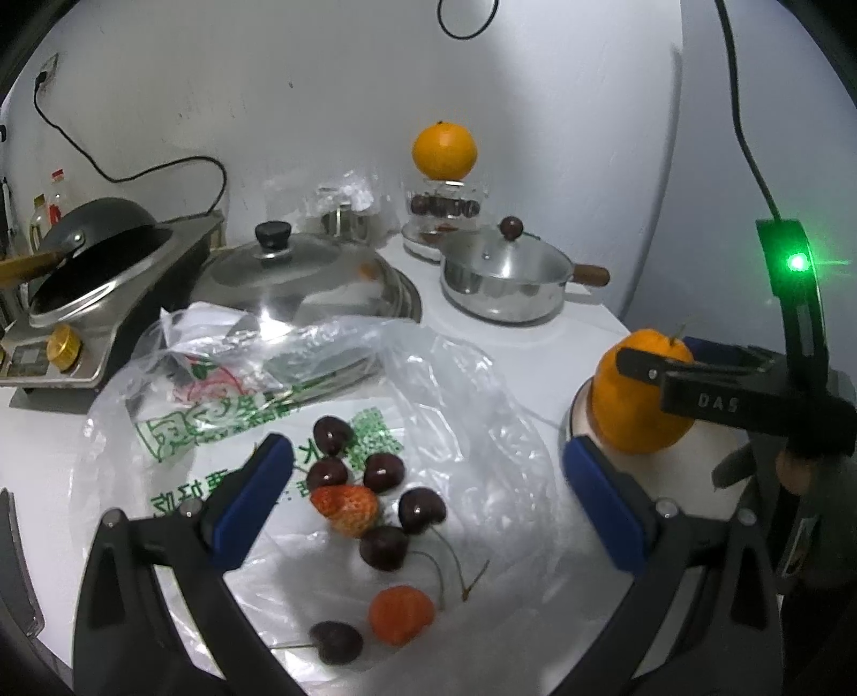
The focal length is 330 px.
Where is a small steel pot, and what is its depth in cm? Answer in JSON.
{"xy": [510, 284], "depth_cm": 32.4}
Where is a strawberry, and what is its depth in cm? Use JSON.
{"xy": [349, 508], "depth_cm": 15.9}
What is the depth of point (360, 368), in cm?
25.7
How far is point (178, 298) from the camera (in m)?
0.291
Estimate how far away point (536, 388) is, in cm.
28.8
